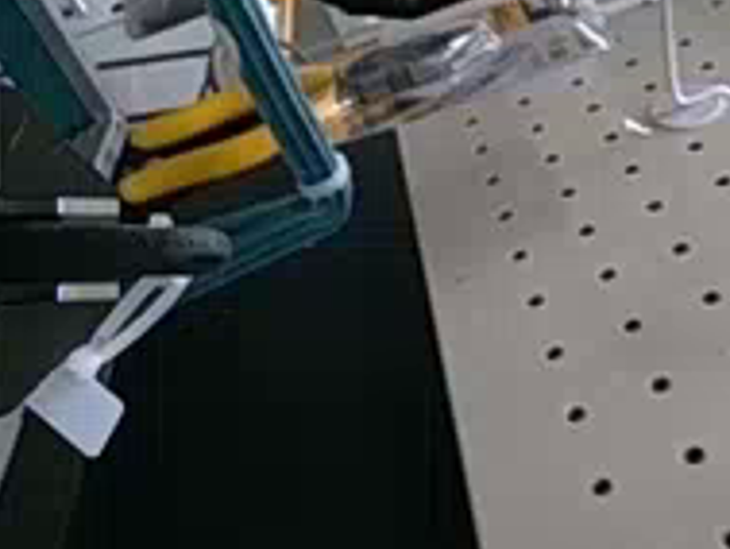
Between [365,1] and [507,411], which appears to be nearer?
[507,411]

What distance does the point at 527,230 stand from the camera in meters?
0.348

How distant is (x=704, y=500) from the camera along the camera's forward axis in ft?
0.756

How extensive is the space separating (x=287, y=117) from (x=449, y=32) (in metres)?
0.125

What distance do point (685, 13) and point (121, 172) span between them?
0.298 m

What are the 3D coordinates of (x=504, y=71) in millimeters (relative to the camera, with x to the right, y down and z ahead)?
(54, -79, 319)

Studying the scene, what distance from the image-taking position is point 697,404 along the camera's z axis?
0.834 ft

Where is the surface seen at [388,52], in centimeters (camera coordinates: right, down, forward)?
(1.0, -9.2, 34.4)

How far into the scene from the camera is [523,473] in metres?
0.262

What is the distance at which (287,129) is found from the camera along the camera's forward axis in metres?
0.249

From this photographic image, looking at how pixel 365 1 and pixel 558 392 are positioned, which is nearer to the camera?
pixel 558 392

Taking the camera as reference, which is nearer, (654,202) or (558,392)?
(558,392)

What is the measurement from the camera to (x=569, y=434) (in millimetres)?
265

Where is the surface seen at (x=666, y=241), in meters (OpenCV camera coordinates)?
(0.115, -0.013, 0.310)

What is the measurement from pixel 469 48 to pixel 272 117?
0.394 feet

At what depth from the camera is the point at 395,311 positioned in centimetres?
37.1

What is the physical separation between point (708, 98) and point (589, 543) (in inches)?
8.68

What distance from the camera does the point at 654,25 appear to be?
432 millimetres

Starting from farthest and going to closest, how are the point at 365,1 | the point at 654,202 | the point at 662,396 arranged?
the point at 365,1 → the point at 654,202 → the point at 662,396

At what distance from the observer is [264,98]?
243mm

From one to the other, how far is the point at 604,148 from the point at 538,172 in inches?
1.23

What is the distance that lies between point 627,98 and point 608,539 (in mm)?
231

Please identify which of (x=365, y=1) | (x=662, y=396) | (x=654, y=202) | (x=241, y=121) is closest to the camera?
(x=662, y=396)
